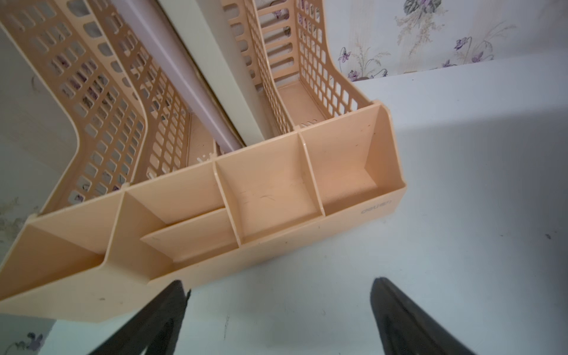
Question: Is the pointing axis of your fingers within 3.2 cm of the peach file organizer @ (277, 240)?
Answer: No.

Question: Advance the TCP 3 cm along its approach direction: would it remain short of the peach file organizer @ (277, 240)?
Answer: Yes.

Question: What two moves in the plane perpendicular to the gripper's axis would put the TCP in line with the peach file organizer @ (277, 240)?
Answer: 0.3 cm left, then 4.2 cm down.

